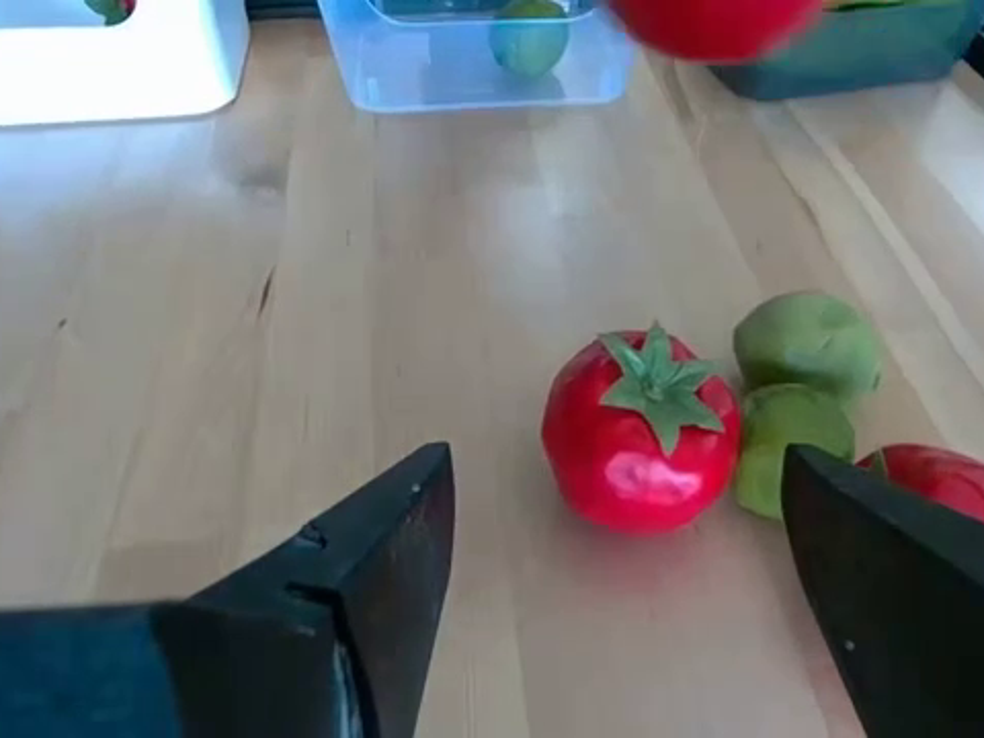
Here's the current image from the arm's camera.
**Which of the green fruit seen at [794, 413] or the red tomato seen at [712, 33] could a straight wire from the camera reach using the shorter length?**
the red tomato

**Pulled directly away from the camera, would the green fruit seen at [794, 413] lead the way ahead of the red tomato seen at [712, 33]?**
yes

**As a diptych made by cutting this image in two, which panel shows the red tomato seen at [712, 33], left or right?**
right

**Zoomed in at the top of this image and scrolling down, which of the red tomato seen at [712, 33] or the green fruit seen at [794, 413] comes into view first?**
the red tomato

